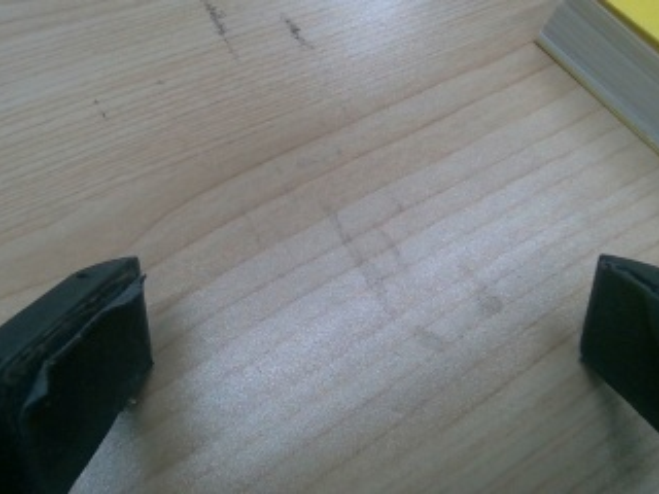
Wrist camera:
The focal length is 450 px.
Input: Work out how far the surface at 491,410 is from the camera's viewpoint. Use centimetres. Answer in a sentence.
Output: The camera sees the surface at 491,410 at a depth of 9.3 cm.
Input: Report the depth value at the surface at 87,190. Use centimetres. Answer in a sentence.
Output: The distance from the camera to the surface at 87,190 is 11.4 cm.
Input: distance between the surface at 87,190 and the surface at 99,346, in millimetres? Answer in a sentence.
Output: The real-world distance between the surface at 87,190 and the surface at 99,346 is approximately 62 mm.
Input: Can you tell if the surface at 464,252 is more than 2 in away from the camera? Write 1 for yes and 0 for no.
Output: 1
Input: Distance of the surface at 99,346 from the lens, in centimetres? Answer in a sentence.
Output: The estimated depth of the surface at 99,346 from the camera is 6.8 cm.
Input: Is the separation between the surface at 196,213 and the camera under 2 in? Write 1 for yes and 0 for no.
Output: 0
